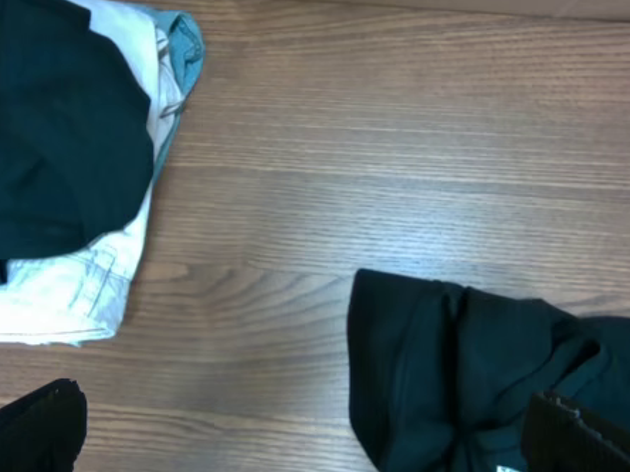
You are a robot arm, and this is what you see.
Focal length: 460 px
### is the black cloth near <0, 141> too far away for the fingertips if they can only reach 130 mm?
Yes.

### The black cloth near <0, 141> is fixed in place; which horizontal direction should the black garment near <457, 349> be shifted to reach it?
left

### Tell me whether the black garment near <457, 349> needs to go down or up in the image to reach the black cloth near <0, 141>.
up

